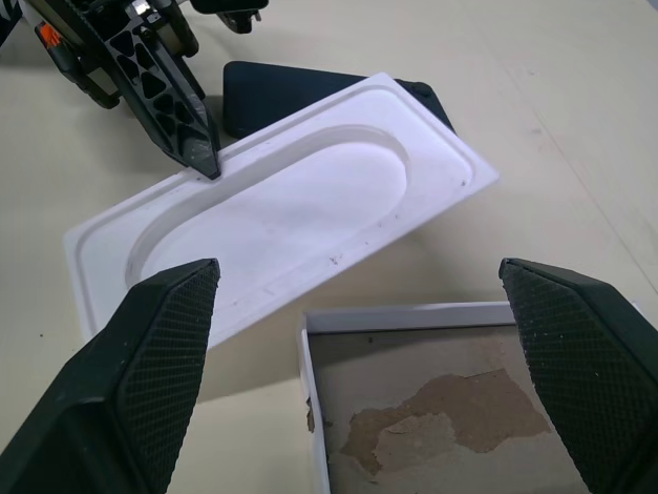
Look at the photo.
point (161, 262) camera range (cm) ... 17.7
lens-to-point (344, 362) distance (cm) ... 18.6
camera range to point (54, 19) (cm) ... 17.7
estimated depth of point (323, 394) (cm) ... 17.6
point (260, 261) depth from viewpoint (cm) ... 17.4
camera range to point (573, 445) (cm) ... 7.4
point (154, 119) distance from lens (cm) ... 18.1
